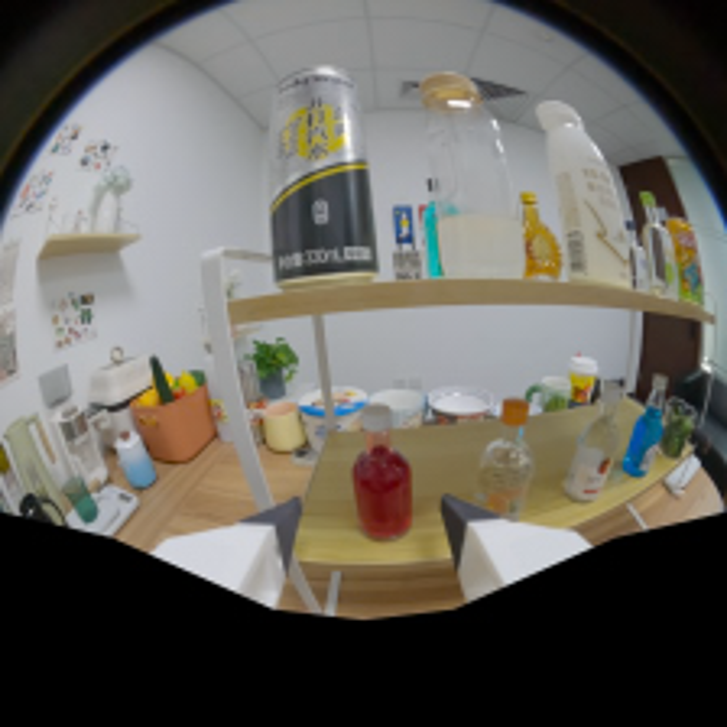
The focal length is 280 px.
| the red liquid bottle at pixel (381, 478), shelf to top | 9.8 cm |
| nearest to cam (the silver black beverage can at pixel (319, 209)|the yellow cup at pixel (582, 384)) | The silver black beverage can |
